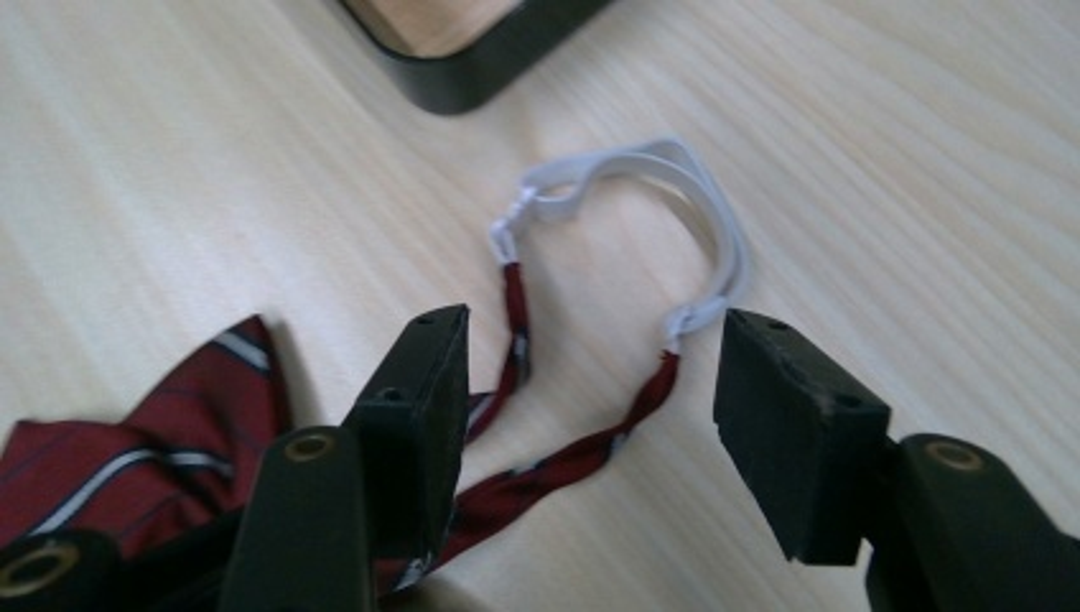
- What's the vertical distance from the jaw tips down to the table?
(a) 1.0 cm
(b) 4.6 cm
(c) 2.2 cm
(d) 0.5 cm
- (b) 4.6 cm
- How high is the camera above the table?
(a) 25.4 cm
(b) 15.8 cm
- (b) 15.8 cm
